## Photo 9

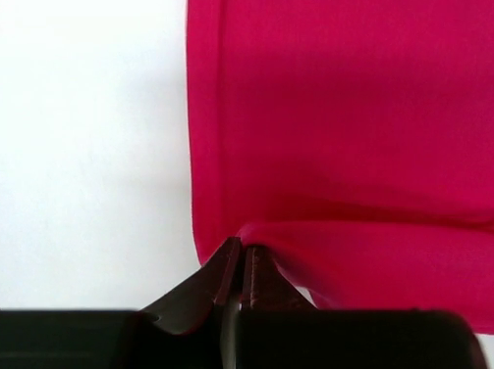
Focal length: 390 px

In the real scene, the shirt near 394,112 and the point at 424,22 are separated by 3.4 cm, point to point.
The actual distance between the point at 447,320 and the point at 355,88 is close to 13.2 cm.
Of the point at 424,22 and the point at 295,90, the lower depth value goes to the point at 424,22.
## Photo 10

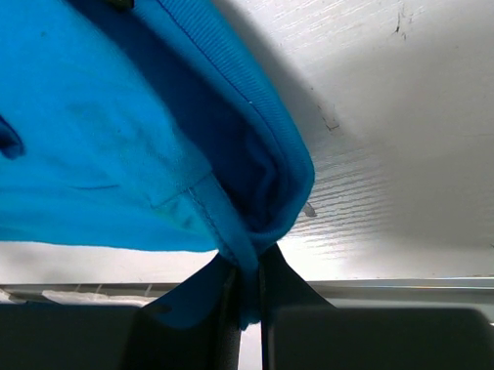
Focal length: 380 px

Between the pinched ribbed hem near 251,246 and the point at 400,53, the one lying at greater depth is the pinched ribbed hem near 251,246.
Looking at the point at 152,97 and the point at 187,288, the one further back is the point at 152,97.
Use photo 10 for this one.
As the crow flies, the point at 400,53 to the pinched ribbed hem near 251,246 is 6.8 cm.
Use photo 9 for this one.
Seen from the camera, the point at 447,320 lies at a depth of 3.3 cm.
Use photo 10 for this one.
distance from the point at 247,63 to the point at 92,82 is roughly 5.0 cm
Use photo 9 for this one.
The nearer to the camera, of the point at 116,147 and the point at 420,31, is the point at 420,31.
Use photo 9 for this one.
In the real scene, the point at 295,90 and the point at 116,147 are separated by 10.5 cm, point to point.
